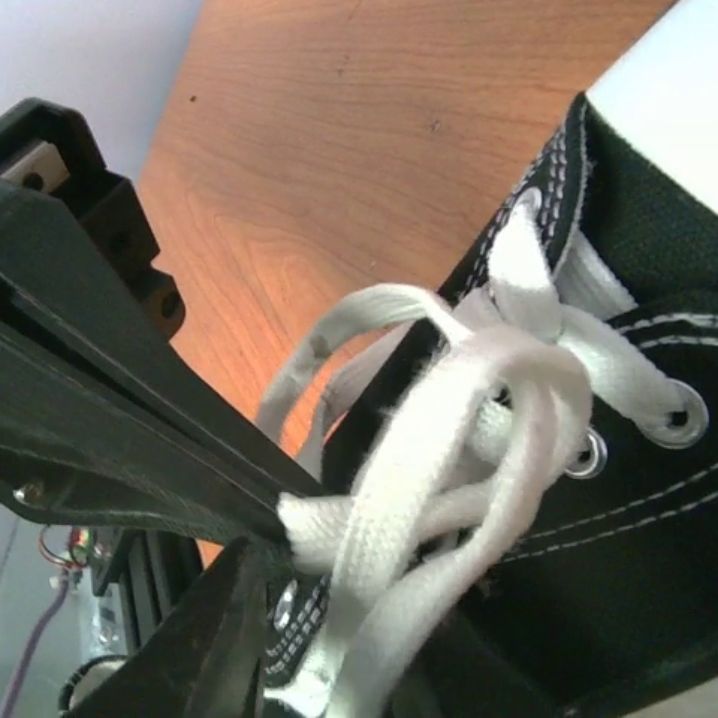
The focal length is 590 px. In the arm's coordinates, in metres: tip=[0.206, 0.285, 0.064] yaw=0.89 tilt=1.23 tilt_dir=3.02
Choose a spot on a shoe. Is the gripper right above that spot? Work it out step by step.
Shoe: at (542, 549)
Where the gripper would land: (315, 565)
Error right in the image ~ 0.021 m
Error up in the image ~ 0.003 m
Image right, in the arm's axes = (cos(yaw), sin(yaw)) = (cos(0.89), sin(0.89)) = (0.629, 0.777)
Image up, in the arm's axes = (-sin(yaw), cos(yaw)) = (-0.777, 0.629)
Move = error right * image right + error up * image up = 0.021 * (0.629, 0.777) + 0.003 * (-0.777, 0.629) = (0.011, 0.018) m
Goal = tip + move = (0.206, 0.285) + (0.011, 0.018) = (0.217, 0.303) m
Distance to move = sqrt(0.011**2 + 0.018**2) = 0.021 m
Lined up (within 0.02 m)? 0.021 >= 0.02, so no
